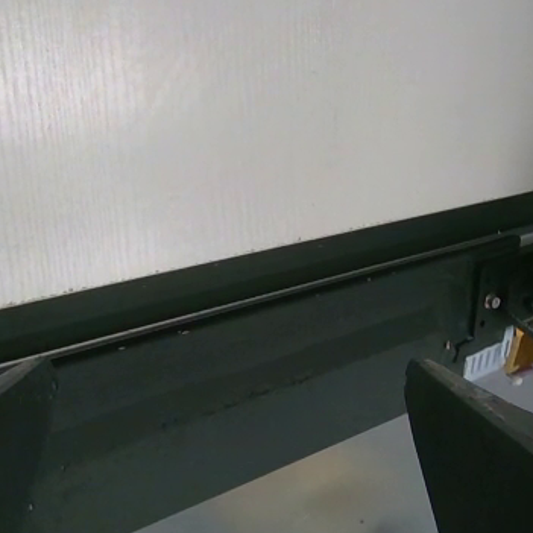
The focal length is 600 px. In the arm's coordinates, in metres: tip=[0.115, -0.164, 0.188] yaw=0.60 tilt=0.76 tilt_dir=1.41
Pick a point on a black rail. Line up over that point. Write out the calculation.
Black rail: pixel (277, 334)
Going straight down, the gripper lands at: (32, 223)
Error right in the image ≈ 0.149 m
Error up in the image ≈ -0.096 m
Image right, in the arm's axes = (cos(yaw), sin(yaw)) = (cos(0.60), sin(0.60)) = (0.825, 0.565)
Image up, in the arm's axes = (-sin(yaw), cos(yaw)) = (-0.565, 0.825)
Move = error right * image right + error up * image up = 0.149 * (0.825, 0.565) + (-0.096) * (-0.565, 0.825) = (0.177, 0.005) m
Target = tip + move = (0.115, -0.164) + (0.177, 0.005) = (0.292, -0.159) m
Length of the move = sqrt(0.177^2 + 0.005^2) = 0.177 m
Lined up before the move (within 0.02 m)? 0.177 >= 0.02, so no
